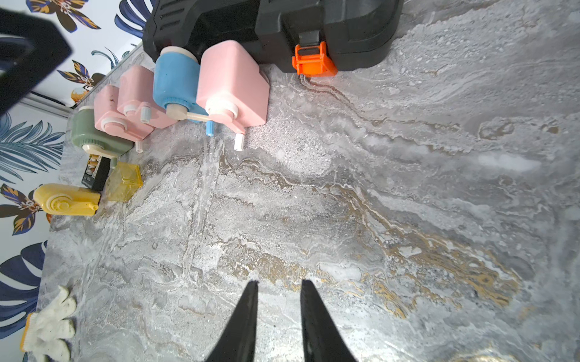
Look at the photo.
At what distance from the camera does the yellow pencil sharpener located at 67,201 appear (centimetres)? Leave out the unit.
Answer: 38.5
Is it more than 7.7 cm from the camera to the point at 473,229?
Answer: yes
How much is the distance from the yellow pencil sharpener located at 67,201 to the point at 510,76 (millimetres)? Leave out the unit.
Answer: 643
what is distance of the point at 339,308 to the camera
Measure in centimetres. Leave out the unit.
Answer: 19.0
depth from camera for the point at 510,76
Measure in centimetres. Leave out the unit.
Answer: 16.4
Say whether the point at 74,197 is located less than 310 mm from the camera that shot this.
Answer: no
